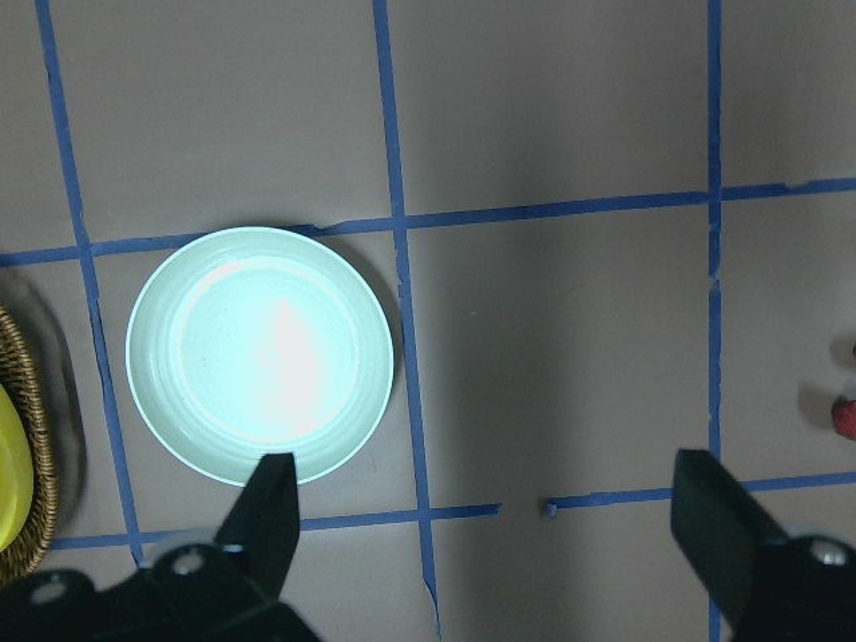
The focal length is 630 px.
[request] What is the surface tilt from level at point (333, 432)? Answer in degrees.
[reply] approx. 25 deg
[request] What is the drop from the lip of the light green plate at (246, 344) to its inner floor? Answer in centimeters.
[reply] approx. 1.7 cm
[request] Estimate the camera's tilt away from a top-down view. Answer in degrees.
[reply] approx. 10 deg
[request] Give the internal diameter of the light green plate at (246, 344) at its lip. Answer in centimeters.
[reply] approx. 18.6 cm
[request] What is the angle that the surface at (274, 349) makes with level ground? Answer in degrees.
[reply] approx. 0 deg
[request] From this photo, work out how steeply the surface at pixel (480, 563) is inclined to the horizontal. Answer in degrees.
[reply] approx. 0 deg
